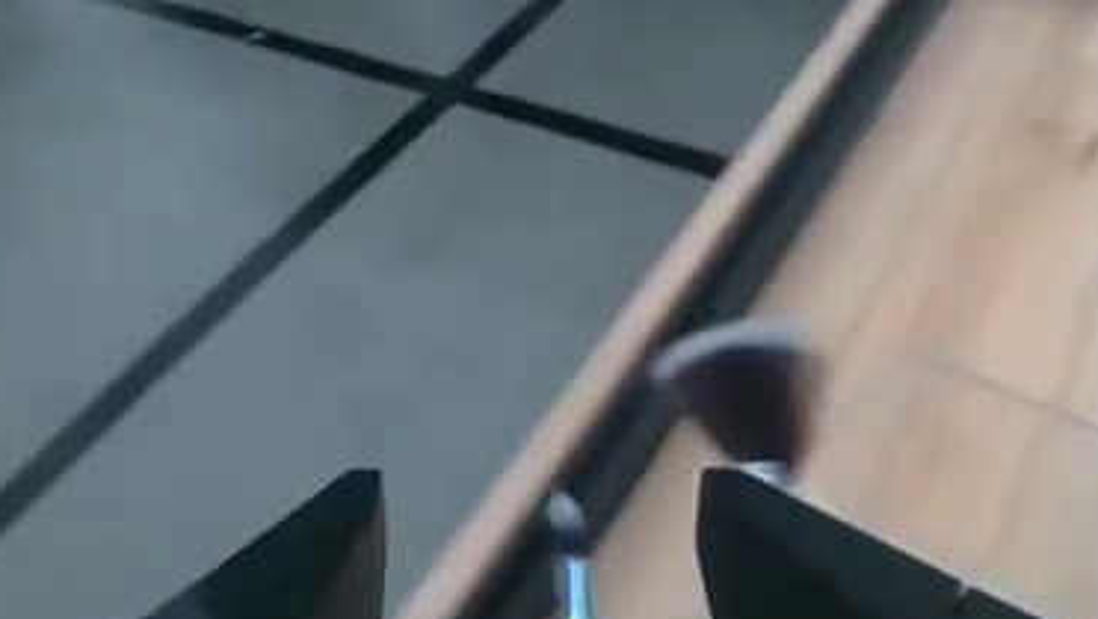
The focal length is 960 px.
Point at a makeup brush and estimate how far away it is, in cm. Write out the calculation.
Pixel: (741, 371)
Opposite edges: (700, 331), (808, 440)
Span in the image = sqrt((808 - 700)^2 + (440 - 331)^2) = 153 px
Actual span ≈ 3.3 cm
Distance = focal length * actual span / span in the image = 960 * 3.3 / 153 = 20.7 cm
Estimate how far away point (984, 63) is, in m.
0.424
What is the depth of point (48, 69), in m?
2.187
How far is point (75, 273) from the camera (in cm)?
168.6
